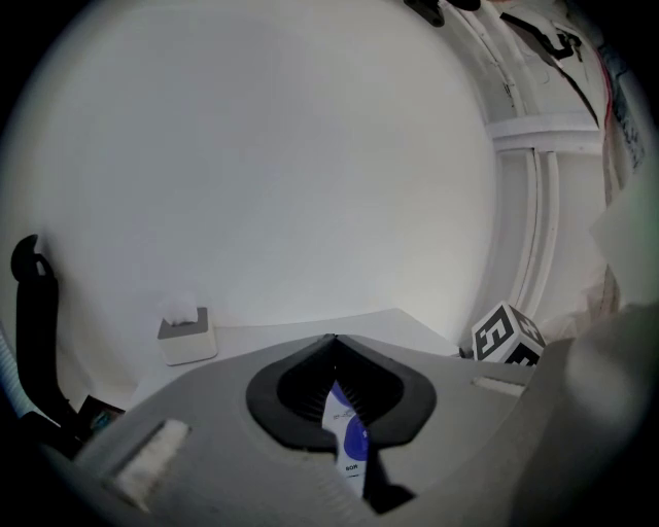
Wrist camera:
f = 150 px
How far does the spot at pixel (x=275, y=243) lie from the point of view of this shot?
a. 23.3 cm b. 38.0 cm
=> b
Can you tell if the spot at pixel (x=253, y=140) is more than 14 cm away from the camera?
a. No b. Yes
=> b
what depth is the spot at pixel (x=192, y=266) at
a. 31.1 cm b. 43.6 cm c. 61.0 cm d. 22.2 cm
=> a
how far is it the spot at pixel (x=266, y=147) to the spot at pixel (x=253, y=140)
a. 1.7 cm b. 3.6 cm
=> b
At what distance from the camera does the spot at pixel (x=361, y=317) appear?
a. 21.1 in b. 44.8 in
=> a
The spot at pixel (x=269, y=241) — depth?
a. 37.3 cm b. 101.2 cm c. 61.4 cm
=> a
